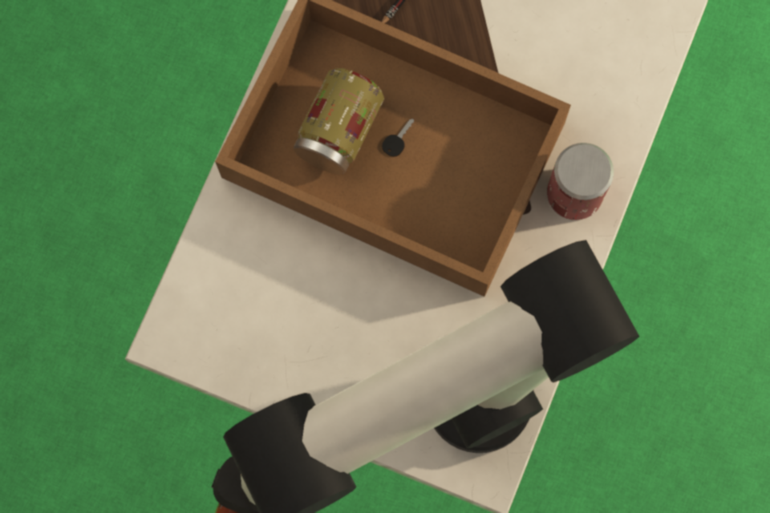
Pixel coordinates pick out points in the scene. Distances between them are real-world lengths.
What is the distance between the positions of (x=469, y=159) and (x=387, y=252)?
16.5 centimetres

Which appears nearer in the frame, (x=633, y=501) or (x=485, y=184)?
(x=485, y=184)

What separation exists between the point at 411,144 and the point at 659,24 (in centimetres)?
37.4

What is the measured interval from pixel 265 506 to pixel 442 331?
462 mm

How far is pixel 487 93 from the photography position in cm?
207.1

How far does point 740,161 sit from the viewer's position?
294.2 centimetres

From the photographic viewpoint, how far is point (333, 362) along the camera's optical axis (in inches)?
79.09

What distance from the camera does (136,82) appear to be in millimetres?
2987

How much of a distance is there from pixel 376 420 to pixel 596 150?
529 mm

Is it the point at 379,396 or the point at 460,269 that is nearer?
the point at 379,396

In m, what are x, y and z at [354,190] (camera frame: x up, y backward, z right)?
(0.087, -2.058, -0.041)

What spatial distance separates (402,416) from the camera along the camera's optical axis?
1616 mm

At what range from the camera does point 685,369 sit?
9.361ft

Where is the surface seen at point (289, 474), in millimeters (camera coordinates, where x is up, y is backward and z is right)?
(-225, -1619, -98)

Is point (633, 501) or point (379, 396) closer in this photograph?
point (379, 396)

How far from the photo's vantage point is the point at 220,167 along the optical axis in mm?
2014

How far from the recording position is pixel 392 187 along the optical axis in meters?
2.058
